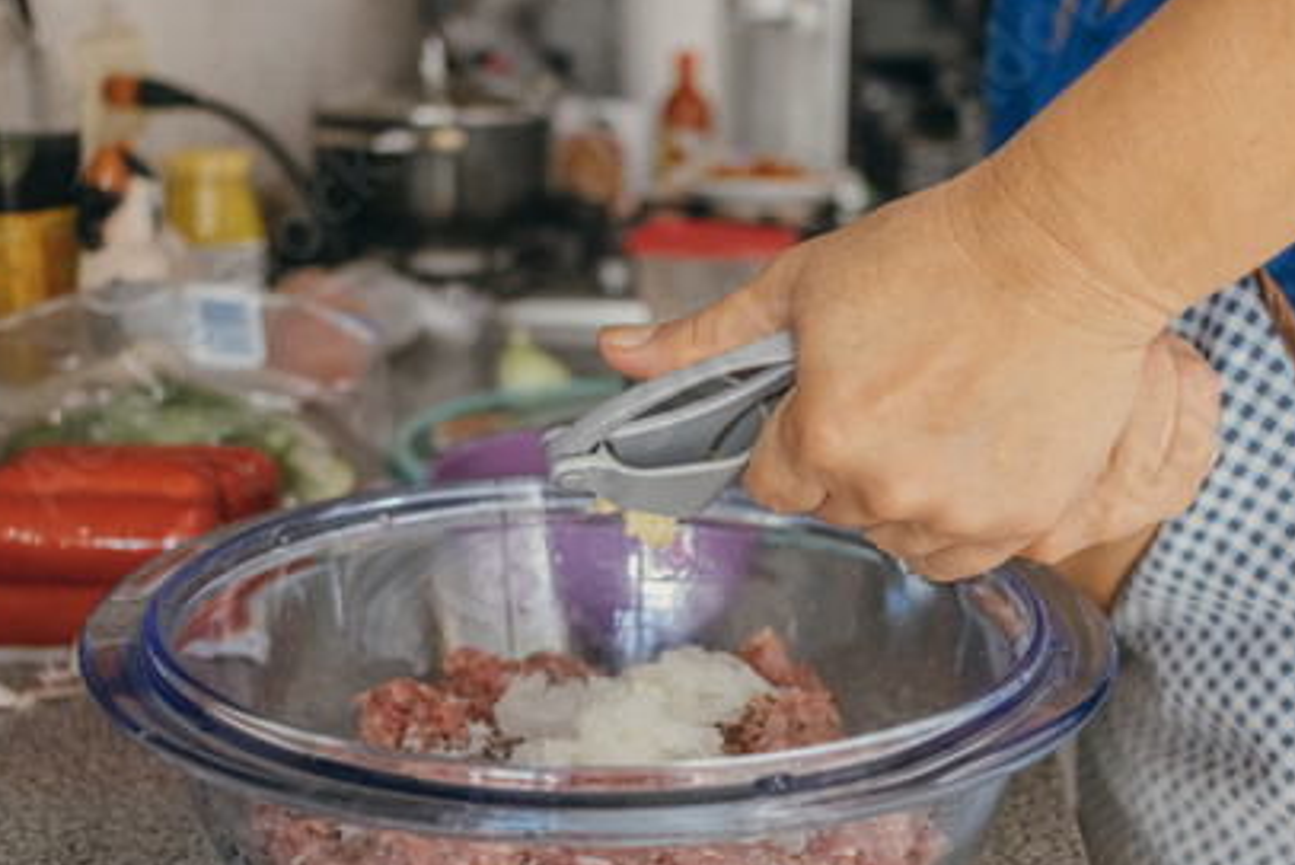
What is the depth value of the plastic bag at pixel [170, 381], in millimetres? ~1001 millimetres.
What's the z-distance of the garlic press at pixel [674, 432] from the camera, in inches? ~24.2 inches.
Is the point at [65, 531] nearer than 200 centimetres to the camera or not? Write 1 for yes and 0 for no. 1
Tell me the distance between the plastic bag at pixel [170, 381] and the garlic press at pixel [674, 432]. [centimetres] ~44.5 centimetres.
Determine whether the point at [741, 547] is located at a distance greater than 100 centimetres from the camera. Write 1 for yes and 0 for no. 0
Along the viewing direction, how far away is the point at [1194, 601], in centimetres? ~75.8 centimetres.
